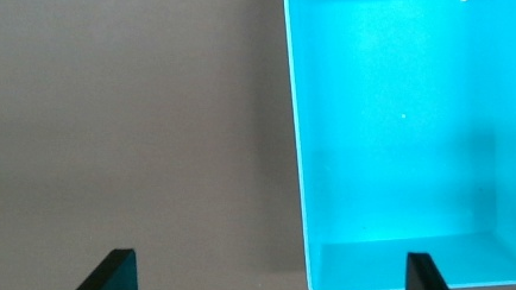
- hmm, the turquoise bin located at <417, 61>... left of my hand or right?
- Right, that's it.
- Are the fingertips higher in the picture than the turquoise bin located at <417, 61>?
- No.
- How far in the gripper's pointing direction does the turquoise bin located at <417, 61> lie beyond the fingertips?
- That'd be 36.8 cm.
